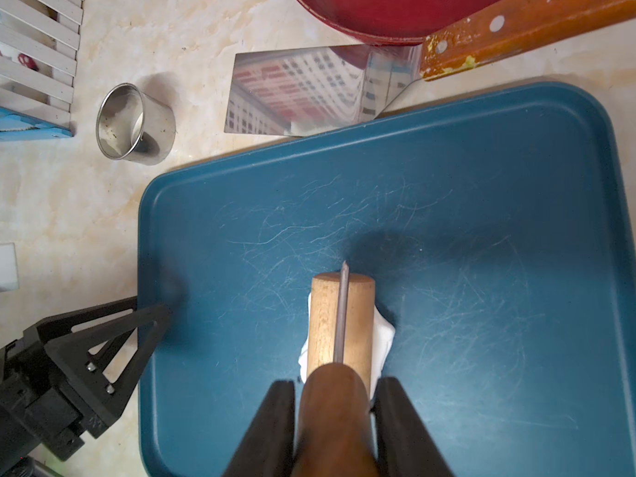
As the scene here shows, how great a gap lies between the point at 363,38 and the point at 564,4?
0.416ft

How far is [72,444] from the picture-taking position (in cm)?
22.1

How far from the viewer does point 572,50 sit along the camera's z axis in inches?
7.19

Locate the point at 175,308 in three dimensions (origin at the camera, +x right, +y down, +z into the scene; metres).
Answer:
(-0.136, 0.062, 0.304)

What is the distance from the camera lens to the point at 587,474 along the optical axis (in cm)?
16.9

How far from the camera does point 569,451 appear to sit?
17.2 centimetres

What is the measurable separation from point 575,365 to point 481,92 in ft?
0.549

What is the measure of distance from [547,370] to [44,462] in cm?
53.1

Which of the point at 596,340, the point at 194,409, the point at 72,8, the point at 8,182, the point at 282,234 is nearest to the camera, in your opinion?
the point at 596,340

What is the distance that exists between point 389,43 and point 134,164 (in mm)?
293

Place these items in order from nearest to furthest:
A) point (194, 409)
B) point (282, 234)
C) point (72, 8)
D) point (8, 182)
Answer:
point (282, 234)
point (194, 409)
point (72, 8)
point (8, 182)

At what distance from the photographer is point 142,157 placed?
0.320 m

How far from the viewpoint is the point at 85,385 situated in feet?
0.735

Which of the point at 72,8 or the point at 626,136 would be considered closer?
the point at 626,136

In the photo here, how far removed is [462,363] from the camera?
197 mm

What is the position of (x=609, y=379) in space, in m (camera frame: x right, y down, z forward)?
(0.161, 0.073, 0.166)

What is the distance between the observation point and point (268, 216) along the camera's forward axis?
10.43 inches

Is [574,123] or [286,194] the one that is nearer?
[574,123]

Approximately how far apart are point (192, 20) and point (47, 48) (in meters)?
0.203

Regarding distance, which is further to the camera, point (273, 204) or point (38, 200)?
point (38, 200)

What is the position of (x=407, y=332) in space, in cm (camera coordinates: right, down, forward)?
(6.2, 6.0, 21.3)

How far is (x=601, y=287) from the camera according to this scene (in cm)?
16.9

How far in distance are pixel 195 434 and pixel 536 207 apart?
0.318 m
